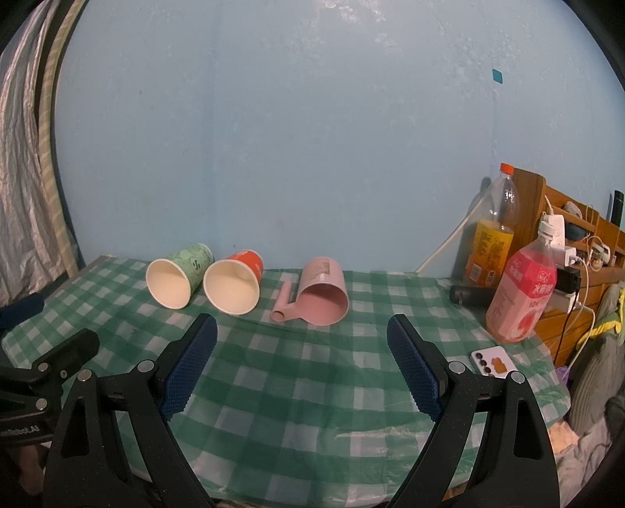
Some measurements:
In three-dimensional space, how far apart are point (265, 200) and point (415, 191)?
28.1cm.
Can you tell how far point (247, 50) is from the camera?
30.9cm.
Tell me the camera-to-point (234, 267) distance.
35.2cm.
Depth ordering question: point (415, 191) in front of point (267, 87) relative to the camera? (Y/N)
N.
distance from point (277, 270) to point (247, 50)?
44.0cm.
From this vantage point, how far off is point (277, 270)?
48.8cm.
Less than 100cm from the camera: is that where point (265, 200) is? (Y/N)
Y.
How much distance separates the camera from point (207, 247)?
45.1cm.
